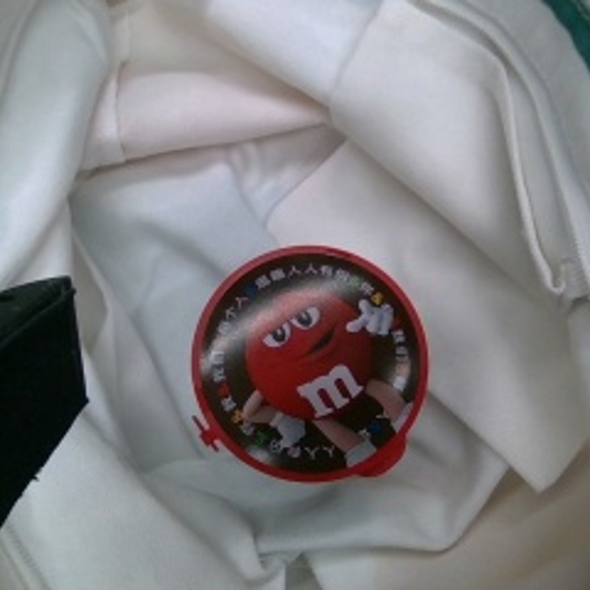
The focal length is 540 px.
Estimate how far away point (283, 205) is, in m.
0.235
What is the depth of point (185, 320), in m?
0.229
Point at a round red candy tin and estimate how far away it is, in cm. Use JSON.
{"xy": [310, 350], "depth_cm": 14.2}
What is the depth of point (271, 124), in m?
0.226
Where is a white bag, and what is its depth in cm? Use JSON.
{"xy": [121, 143], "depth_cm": 22.0}
